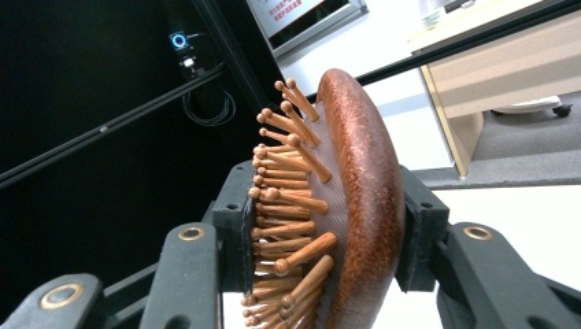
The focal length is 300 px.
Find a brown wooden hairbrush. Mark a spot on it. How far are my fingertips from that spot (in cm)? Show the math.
Where the fingertips would meet: pixel (313, 187), depth ≈ 11.2 cm
Brown wooden hairbrush: pixel (328, 191), depth ≈ 8.5 cm
Ahead = object depth − fingertip depth = 8.5 − 11.2 = -2.7 cm
Right of the fingertips ≈ 0.2 cm
Down from the fingertips ≈ -0.1 cm
Distance = √(ahead² + right² + down²) = √((-2.7)² + 0.2² + (-0.1)²) = 2.7 cm
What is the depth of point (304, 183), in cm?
9.6
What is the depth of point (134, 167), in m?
1.27
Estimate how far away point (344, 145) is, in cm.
7.4
